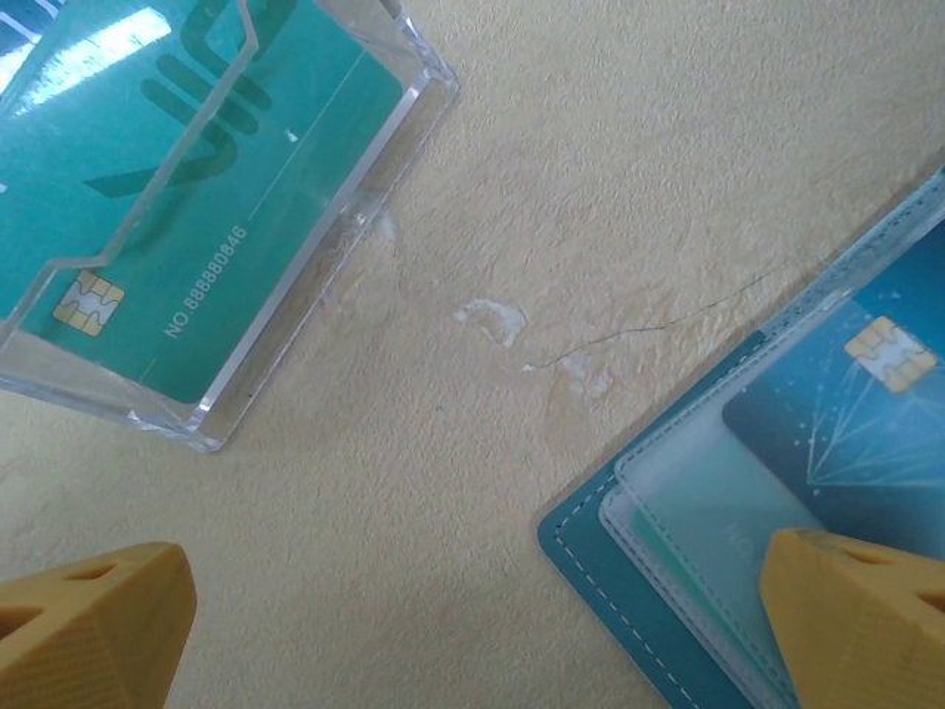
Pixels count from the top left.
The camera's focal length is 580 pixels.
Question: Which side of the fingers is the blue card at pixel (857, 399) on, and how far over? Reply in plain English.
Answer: 6.5cm to the right to line up with the blue card at pixel (857, 399).

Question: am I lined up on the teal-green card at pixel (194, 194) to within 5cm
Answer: no

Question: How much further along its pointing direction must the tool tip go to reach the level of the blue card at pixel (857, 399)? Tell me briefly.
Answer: The blue card at pixel (857, 399) is 1.4cm ahead.

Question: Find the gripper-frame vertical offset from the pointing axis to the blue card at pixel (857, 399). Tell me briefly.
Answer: Move 2.2cm up.

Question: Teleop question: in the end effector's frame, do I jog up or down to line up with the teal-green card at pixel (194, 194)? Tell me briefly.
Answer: Move the gripper up.

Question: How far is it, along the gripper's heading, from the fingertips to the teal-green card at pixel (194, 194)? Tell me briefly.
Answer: 4.7cm.

